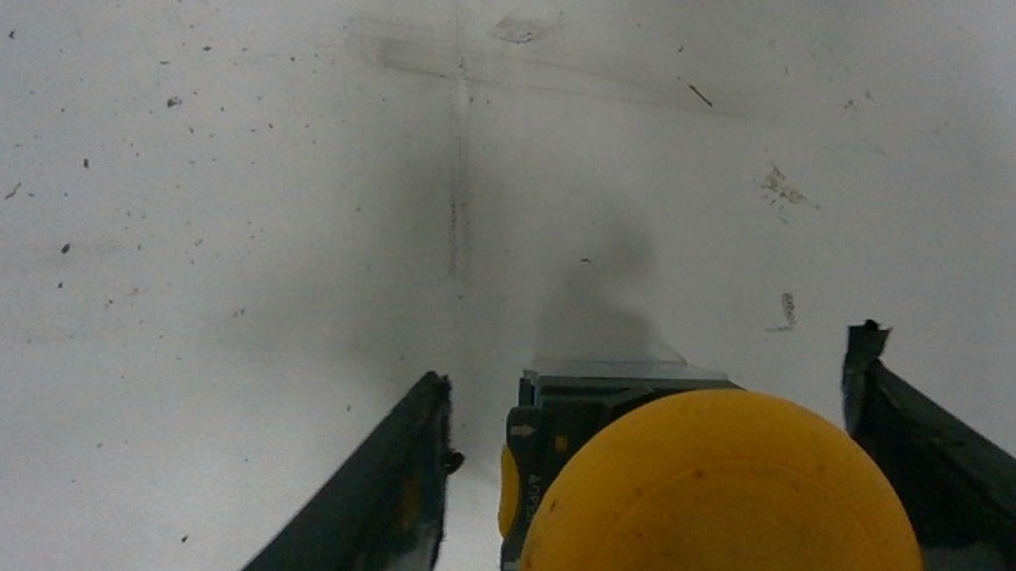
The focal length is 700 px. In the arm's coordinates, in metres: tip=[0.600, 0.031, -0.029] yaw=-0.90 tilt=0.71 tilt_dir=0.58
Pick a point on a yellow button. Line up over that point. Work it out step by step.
Yellow button: at (720, 512)
Where the gripper would land: (614, 377)
Error right in the picture: about 0.003 m
Error up in the picture: about -0.010 m
Picture right, in the arm's axes = (cos(yaw), sin(yaw)) = (cos(-0.90), sin(-0.90)) = (0.622, -0.783)
Picture up, in the arm's axes = (-sin(yaw), cos(yaw)) = (0.783, 0.622)
Move = error right * picture right + error up * picture up = 0.003 * (0.622, -0.783) + (-0.010) * (0.783, 0.622) = (-0.006, -0.009) m
New position = tip + move = (0.600, 0.031) + (-0.006, -0.009) = (0.594, 0.022) m
Distance to move = sqrt((-0.006)^2 + (-0.009)^2) = 0.011 m
Lined up before the move (within 0.02 m)? 0.011 < 0.02, so yes
